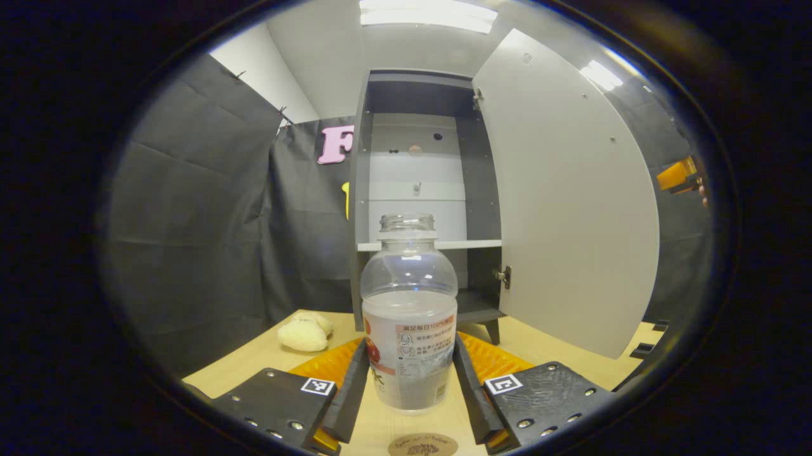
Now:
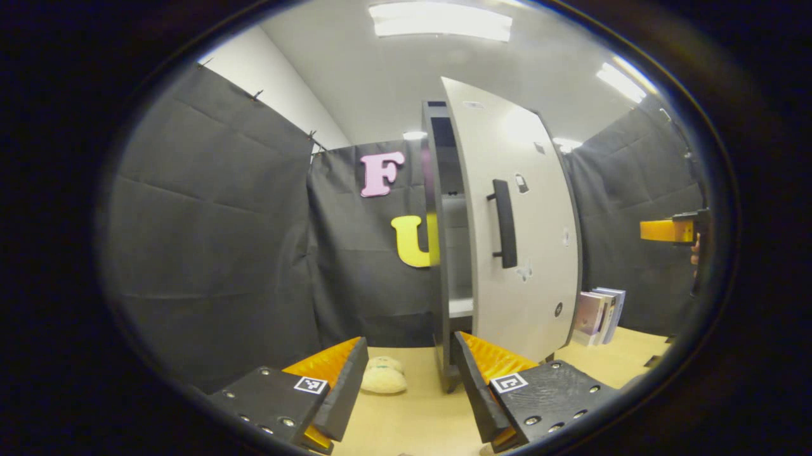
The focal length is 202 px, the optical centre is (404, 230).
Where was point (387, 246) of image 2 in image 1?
[335, 208]
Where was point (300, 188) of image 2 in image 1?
[263, 155]
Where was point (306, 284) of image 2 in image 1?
[257, 245]
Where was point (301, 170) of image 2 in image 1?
[266, 139]
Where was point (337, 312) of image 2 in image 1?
[281, 272]
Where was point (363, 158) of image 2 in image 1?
[324, 130]
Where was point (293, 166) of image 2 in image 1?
[259, 136]
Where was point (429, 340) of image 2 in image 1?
hidden
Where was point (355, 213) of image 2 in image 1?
[310, 178]
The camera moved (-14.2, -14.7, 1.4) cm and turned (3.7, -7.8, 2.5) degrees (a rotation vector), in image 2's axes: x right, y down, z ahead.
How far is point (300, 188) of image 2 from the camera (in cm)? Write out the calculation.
In image 1: (263, 155)
Lens distortion: too large to triangulate
Depth by eye ~ 113.5 cm
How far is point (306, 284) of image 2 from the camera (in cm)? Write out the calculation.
In image 1: (257, 245)
Lens distortion: too large to triangulate
Depth by eye ~ 101.0 cm
